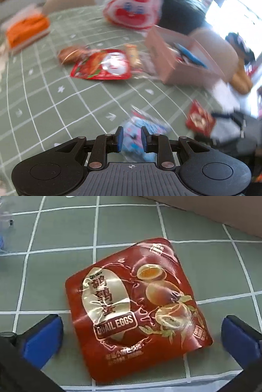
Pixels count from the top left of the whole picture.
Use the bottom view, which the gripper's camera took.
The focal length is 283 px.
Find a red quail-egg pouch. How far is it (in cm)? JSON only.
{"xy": [138, 304], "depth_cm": 15.3}
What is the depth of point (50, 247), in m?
0.201
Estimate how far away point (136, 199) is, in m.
0.241
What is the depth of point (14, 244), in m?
0.204
